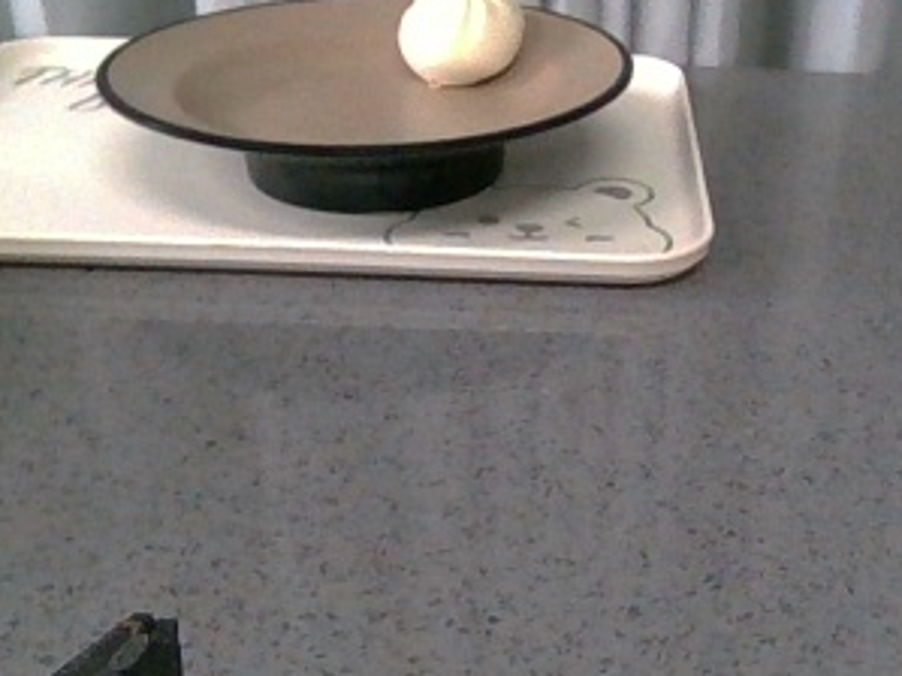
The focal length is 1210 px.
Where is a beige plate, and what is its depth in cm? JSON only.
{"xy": [309, 79], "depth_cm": 58.8}
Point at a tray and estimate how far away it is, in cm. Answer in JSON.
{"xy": [7, 164], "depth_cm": 56.1}
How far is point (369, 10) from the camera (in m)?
0.619
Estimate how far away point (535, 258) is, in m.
0.440
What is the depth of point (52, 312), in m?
0.433
